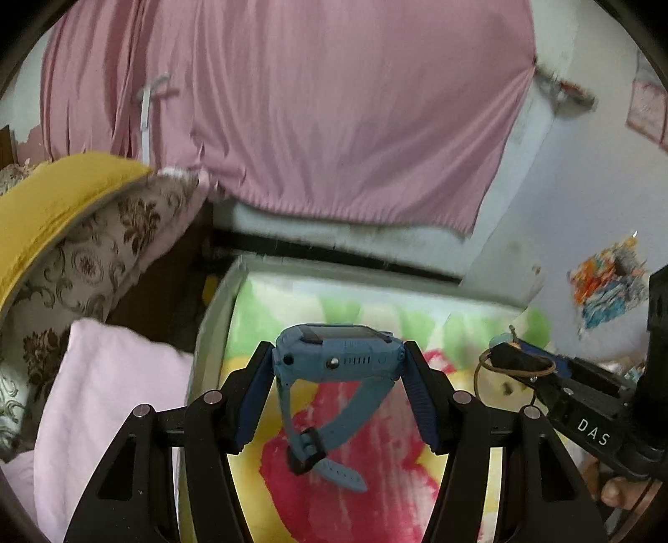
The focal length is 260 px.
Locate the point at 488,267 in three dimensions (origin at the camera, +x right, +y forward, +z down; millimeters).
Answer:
(838, 1230, -81)

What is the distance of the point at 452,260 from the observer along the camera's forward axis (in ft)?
4.424

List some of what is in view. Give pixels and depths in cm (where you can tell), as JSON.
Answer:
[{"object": "watch", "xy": [334, 355], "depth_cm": 9.4}, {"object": "curtain", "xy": [292, 104], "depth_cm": 77.2}, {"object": "blanket", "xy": [375, 417]}]

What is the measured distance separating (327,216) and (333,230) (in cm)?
10.7

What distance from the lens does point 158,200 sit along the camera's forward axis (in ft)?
1.746

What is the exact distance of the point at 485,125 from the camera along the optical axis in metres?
0.776

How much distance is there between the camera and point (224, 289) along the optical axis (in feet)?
0.558

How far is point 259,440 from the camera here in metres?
0.130

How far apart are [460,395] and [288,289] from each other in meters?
0.167

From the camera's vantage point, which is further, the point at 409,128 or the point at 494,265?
the point at 494,265

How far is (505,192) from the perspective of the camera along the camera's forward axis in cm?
101.8

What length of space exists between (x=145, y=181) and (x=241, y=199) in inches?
20.56

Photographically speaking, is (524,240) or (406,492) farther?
(524,240)

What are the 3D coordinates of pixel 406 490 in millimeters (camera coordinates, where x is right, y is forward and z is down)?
(47, 123, 138)

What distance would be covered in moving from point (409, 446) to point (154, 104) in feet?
4.125

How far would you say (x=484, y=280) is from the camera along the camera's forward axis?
1257 millimetres

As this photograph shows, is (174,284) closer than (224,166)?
Yes

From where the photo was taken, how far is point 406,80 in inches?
27.29
